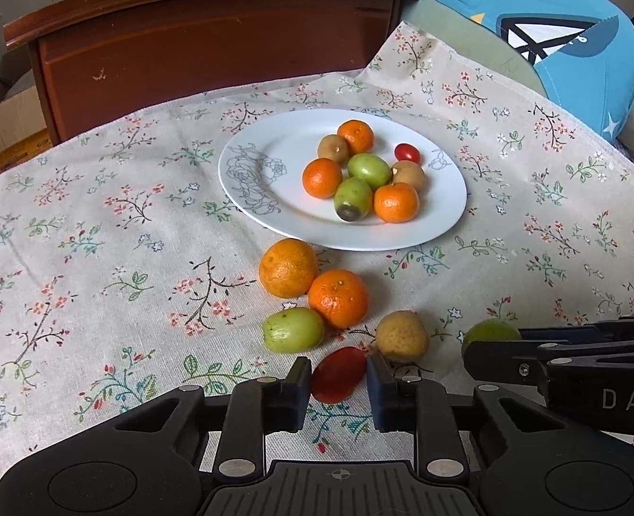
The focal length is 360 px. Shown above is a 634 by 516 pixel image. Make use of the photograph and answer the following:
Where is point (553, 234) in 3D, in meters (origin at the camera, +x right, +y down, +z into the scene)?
(0.216, -0.025, 0.275)

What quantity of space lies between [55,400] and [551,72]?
0.479 metres

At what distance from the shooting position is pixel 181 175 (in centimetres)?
27.9

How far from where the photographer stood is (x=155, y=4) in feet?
0.863

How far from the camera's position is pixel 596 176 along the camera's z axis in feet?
0.884

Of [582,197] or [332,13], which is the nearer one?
[582,197]

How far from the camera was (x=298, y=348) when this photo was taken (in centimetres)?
17.5

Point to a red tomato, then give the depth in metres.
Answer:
[337, 373], 0.154 metres

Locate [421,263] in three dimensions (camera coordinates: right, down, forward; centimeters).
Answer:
(7.1, 0.3, 23.5)

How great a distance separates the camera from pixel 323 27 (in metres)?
0.378

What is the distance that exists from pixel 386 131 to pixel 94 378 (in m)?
0.328

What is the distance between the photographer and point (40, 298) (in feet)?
0.623

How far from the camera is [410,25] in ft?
1.191

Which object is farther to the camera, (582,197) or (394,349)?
(582,197)

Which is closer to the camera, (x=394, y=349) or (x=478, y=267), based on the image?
(x=394, y=349)

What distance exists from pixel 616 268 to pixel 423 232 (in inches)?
8.36

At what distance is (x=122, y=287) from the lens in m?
0.204

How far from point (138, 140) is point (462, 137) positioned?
1.172ft
